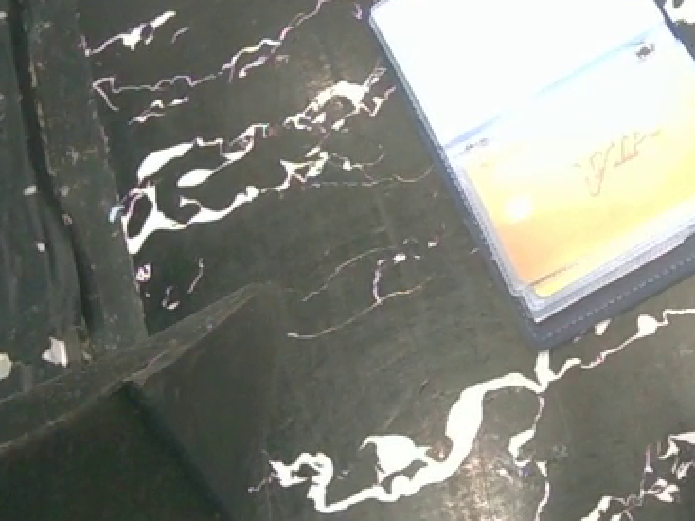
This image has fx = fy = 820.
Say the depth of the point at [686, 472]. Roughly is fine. 10 in
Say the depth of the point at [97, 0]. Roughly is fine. 16 in
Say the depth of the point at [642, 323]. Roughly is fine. 11 in
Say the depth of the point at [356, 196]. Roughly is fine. 13 in
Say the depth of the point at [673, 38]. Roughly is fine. 11 in
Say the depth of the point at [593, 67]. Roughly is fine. 11 in
